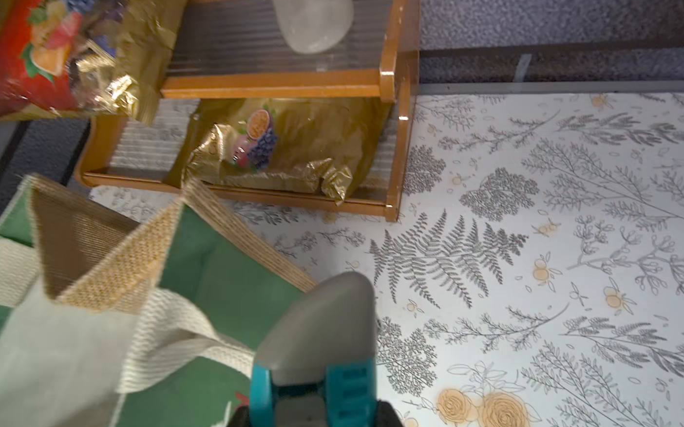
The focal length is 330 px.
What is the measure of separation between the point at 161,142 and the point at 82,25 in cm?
22.7

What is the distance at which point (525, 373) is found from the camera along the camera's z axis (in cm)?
30.6

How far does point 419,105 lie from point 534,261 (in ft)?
0.710

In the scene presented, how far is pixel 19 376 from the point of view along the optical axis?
19.2 cm

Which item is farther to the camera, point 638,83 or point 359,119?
point 638,83

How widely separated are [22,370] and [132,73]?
0.240m

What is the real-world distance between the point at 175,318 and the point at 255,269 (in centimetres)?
6.7

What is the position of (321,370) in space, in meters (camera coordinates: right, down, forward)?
(-0.005, 0.036, 0.077)

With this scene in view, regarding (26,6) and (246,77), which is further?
(26,6)

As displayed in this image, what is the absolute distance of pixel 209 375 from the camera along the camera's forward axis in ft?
0.509

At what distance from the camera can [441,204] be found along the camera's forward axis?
0.382 meters

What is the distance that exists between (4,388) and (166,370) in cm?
16.2

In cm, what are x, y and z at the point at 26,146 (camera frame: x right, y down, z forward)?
(-48.5, -9.6, 45.9)

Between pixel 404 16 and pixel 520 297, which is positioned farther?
pixel 520 297

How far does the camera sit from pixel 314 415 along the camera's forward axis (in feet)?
0.247

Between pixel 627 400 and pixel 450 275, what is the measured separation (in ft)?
0.533

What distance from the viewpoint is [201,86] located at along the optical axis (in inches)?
11.68

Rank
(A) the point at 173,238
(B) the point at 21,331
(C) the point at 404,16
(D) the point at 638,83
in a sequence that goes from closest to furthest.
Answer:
(A) the point at 173,238 → (B) the point at 21,331 → (C) the point at 404,16 → (D) the point at 638,83

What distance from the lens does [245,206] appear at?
433 millimetres

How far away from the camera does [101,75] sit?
288 mm

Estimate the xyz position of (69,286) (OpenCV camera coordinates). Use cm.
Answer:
(-14.8, 3.7, 16.0)

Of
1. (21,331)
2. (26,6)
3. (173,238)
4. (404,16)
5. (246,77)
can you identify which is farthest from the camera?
(26,6)

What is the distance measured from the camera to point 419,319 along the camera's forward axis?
0.339 m
